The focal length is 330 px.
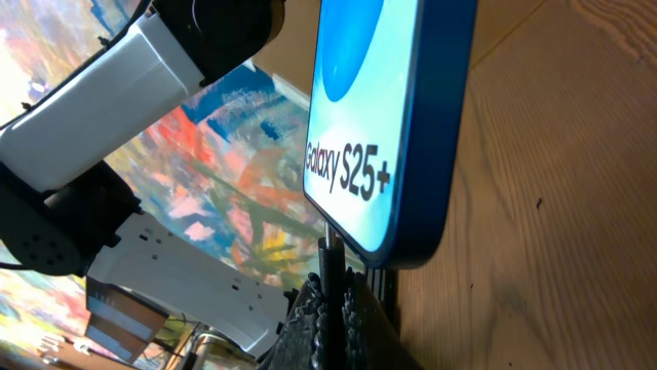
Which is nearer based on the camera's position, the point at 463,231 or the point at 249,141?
the point at 463,231

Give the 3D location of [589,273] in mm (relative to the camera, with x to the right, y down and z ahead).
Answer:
(227, 78, 283)

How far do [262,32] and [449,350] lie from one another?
1.198ft

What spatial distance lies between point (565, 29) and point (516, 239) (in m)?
0.351

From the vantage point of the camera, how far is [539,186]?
0.380m

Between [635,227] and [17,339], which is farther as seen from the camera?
[17,339]

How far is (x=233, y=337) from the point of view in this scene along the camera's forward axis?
345 millimetres

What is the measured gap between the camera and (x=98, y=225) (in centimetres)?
30.4

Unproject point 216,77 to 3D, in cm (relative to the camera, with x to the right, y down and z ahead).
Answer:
(-7.4, -7.2, 22.6)

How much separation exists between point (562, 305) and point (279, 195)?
87.9cm

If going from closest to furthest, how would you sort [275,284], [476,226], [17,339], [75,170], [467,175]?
[75,170], [476,226], [467,175], [275,284], [17,339]

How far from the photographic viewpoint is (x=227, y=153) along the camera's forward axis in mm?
1013

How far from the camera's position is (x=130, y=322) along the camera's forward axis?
5.534ft

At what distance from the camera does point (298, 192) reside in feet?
3.482

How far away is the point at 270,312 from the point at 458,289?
0.737ft

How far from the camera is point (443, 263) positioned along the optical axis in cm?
44.8

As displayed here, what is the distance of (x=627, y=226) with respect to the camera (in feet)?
0.912

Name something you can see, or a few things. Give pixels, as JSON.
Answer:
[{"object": "phone", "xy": [394, 134]}]
